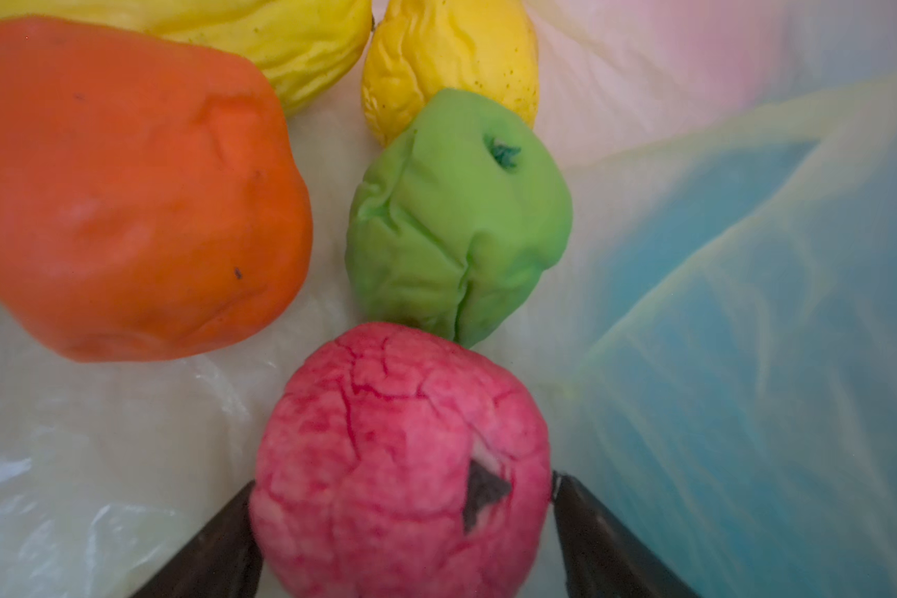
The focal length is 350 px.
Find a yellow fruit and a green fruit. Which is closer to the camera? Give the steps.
Yellow fruit: at (458, 44), depth ≈ 11.0 cm
Green fruit: at (458, 232), depth ≈ 9.0 cm
Comparison: 9.0 < 11.0
Closer to the camera: green fruit
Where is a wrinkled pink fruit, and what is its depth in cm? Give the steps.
Pixel: (396, 412)
Edges: (260, 448), (543, 521)
Size in pixels = √((543 - 260)² + (521 - 448)²) = 292 px
Actual size ≈ 6.7 cm
Depth = focal length × actual size / size in pixels = 350 × 6.7 / 292 = 8.0 cm
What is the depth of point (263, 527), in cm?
7.5
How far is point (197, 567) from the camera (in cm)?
6.7
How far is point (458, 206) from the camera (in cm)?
8.9
